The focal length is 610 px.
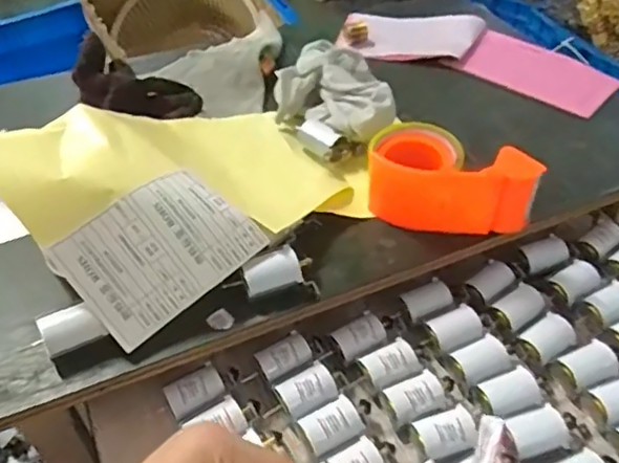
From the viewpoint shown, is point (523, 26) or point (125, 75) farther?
point (523, 26)

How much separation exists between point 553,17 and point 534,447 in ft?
4.993

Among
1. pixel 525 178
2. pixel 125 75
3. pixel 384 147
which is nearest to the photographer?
pixel 525 178

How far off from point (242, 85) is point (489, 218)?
0.348 metres

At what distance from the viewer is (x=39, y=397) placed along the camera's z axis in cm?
45.4

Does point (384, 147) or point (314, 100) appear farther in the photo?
point (314, 100)

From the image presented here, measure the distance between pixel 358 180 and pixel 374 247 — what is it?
0.315 feet

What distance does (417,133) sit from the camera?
0.587 metres

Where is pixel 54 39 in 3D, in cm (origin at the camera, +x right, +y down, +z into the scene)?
(-46.5, -35.1, 110.3)

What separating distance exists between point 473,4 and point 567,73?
3.956ft

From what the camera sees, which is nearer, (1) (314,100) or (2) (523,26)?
(1) (314,100)

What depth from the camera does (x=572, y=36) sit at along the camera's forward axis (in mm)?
1588

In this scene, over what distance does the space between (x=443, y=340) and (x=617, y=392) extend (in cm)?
14.9

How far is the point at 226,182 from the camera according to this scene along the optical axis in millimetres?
683

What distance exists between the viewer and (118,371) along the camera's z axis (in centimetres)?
47.5

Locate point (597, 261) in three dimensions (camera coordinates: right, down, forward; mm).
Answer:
(296, 31, 622)

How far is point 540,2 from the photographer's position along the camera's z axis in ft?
5.600

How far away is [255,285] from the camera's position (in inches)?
19.84

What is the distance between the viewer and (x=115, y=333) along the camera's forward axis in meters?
0.476

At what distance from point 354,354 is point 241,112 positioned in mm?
325

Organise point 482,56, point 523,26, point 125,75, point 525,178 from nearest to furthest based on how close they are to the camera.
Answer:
1. point 525,178
2. point 125,75
3. point 482,56
4. point 523,26

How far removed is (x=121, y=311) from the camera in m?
0.477

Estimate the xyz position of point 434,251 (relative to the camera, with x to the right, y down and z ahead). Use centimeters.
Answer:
(11.7, 1.9, 56.4)
